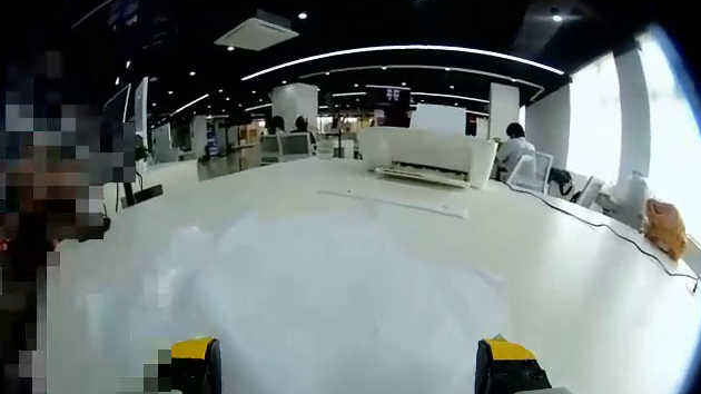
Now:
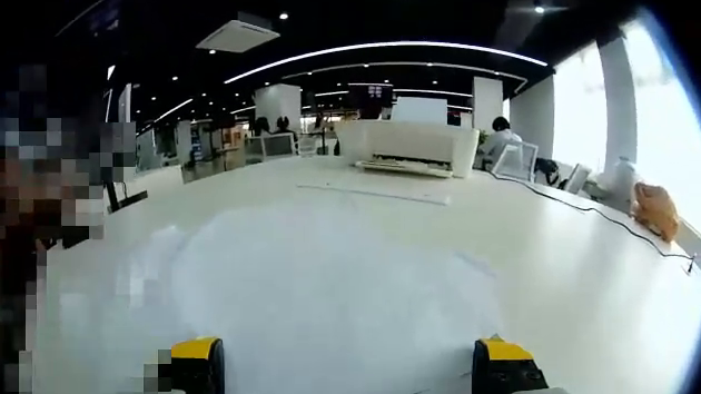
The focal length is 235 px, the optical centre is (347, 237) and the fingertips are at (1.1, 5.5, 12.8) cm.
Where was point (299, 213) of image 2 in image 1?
[323, 221]
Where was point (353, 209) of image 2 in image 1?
[372, 217]
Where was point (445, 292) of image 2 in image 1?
[461, 305]
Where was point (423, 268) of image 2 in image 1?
[442, 282]
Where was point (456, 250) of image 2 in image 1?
[471, 263]
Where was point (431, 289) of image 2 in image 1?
[448, 303]
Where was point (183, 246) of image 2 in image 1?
[201, 247]
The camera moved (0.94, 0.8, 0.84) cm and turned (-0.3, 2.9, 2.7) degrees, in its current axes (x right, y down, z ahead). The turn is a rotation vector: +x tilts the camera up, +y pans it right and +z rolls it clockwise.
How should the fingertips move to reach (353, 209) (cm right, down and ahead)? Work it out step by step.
In image 1: (372, 217)
Lens distortion: small
With the camera's turn undone = (372, 217) rotated by (0.3, -2.9, -2.7) degrees = (359, 215)
Disparity in x = 359 − 353 = 6 px, too small to triangulate
Estimated depth ≈ 31.7 cm
Right of the camera = (x − centre x) × depth / focal length = (353 − 347) × 31.7 / 235 = 0.8 cm
Down from the camera = (y − centre y) × depth / focal length = (209 − 237) × 31.7 / 235 = -3.8 cm
From the fingertips = (right, down, depth) − fingertips = (0.8, -3.8, 31.7) − (1.1, 5.5, 12.8) = (-0.3, -9.3, 18.9) cm
Between the fingers? no
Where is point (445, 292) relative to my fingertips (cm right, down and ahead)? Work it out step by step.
In image 1: (461, 305)
Lens distortion: too large to triangulate
Estimated depth ≈ 15.5 cm
Right of the camera ≈ 7.1 cm
Down from the camera ≈ 3.9 cm
From the fingertips = (right, down, depth) − fingertips = (7.1, 3.9, 15.5) − (1.1, 5.5, 12.8) = (6.0, -1.6, 2.7) cm
Between the fingers? no
